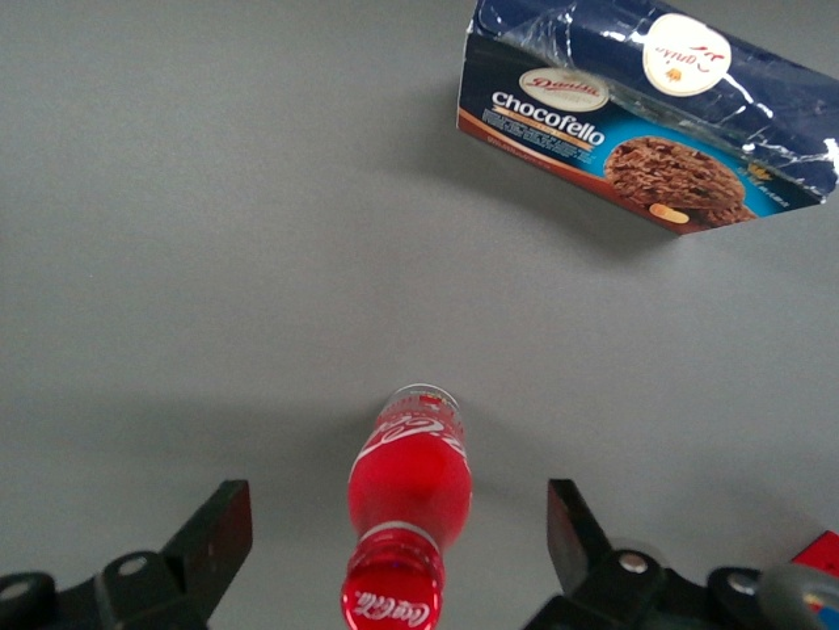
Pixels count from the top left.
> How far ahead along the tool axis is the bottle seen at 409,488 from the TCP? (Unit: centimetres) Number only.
3
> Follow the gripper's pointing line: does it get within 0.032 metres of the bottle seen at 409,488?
yes
